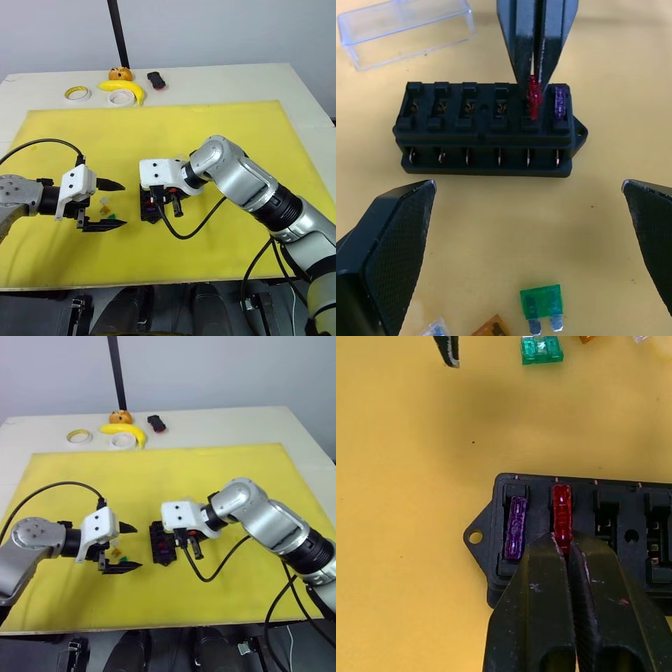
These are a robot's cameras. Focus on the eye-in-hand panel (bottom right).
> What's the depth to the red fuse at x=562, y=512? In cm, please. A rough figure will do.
~10 centimetres
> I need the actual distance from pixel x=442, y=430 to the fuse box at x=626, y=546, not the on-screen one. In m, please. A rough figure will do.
~0.08 metres
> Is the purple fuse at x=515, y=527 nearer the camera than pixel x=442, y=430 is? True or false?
true
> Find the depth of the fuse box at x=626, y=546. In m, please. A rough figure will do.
~0.11 metres
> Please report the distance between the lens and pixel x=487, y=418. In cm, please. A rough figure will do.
~14 centimetres
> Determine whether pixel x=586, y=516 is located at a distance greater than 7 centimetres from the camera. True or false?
true
